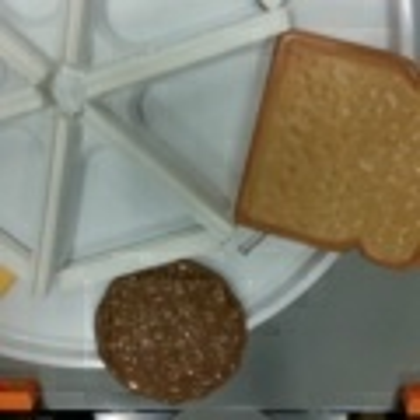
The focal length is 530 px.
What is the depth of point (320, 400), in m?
0.392
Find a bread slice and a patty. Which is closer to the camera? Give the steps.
Bread slice: at (337, 148), depth ≈ 21.0 cm
Patty: at (169, 330), depth ≈ 25.4 cm
Comparison: 21.0 < 25.4
Closer: bread slice
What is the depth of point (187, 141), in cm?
22.8
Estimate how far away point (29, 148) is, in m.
0.229
